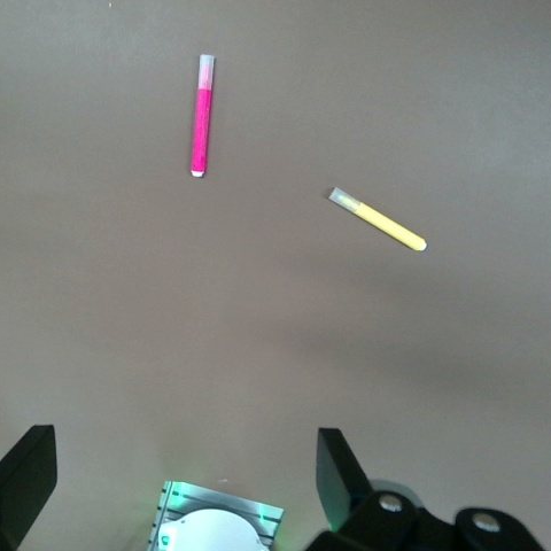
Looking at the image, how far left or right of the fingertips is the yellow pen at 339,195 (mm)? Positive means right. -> +155
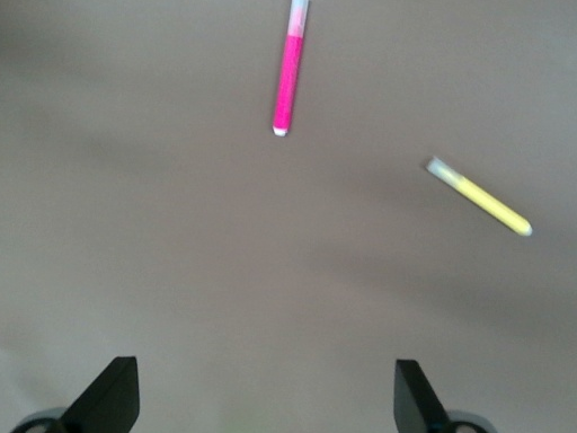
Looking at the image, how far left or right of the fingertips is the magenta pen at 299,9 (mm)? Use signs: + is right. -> +12
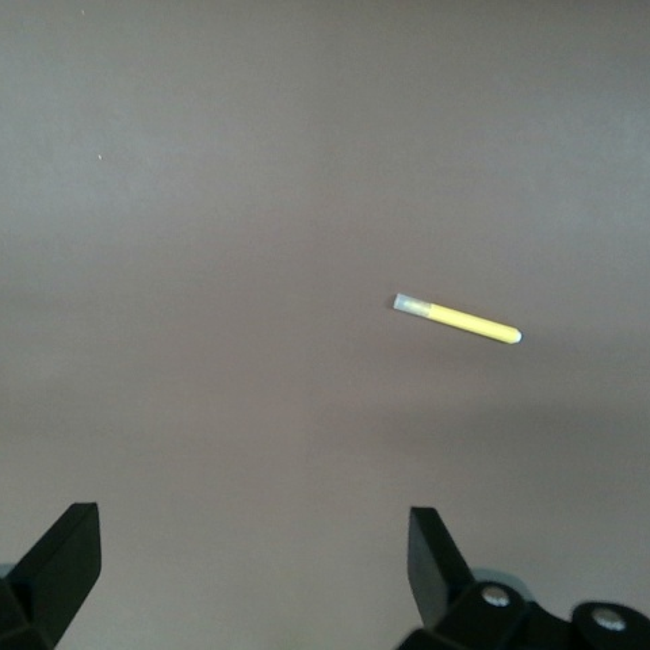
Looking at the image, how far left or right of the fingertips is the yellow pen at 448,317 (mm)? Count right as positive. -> +169
